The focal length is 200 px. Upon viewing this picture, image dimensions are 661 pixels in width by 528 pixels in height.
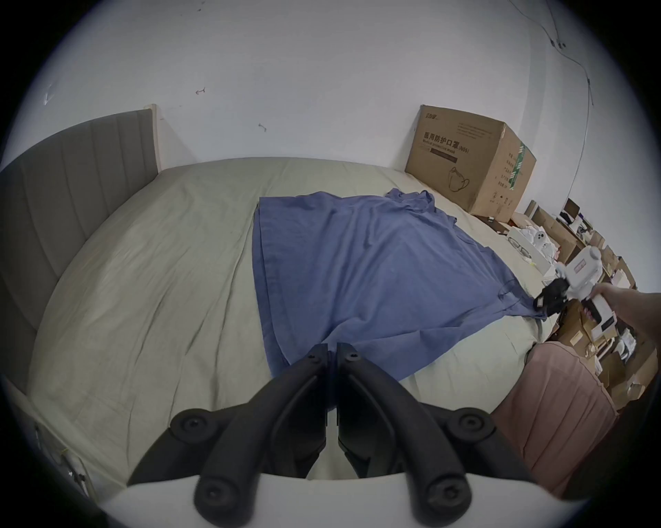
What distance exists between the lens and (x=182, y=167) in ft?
2.37

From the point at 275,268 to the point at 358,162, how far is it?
102.9 centimetres

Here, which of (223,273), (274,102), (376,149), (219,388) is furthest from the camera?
(376,149)

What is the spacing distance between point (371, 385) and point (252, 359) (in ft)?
0.56

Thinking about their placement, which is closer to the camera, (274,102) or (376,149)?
(274,102)

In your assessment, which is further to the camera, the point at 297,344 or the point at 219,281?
the point at 219,281

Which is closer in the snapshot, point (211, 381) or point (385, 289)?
point (211, 381)

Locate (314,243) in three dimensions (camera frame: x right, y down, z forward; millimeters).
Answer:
(-31, -40, 362)

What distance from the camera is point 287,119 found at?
803 mm

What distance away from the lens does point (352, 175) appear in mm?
790

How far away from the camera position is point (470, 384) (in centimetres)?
19.1

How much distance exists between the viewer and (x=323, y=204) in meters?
0.48

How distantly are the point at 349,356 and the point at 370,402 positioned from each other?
0.100 feet

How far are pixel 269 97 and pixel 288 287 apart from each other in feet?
3.22

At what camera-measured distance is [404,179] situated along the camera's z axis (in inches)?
36.61

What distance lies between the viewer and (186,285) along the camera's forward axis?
24.3 centimetres

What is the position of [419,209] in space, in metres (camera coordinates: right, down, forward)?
(0.287, -0.178, 0.574)

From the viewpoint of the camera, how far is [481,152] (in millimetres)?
630

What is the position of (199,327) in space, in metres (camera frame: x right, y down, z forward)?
(-0.165, 0.078, 0.203)

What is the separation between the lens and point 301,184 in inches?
23.71

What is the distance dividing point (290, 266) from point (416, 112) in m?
1.29

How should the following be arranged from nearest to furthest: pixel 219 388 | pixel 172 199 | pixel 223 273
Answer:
1. pixel 219 388
2. pixel 223 273
3. pixel 172 199

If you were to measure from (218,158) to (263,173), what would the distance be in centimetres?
42.6
